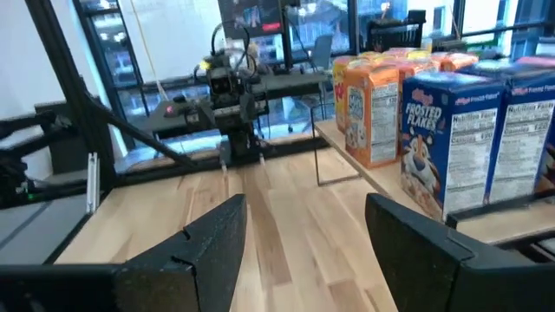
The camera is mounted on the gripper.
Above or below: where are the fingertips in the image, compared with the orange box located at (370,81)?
below
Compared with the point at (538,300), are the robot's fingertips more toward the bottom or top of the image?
top
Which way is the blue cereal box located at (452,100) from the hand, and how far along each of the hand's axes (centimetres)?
right by 11.5 / up by 2.2 / forward by 11.3
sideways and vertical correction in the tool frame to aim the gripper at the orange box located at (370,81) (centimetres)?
right by 8.9 / up by 2.2
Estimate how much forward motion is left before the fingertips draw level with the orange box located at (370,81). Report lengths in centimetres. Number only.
23.4
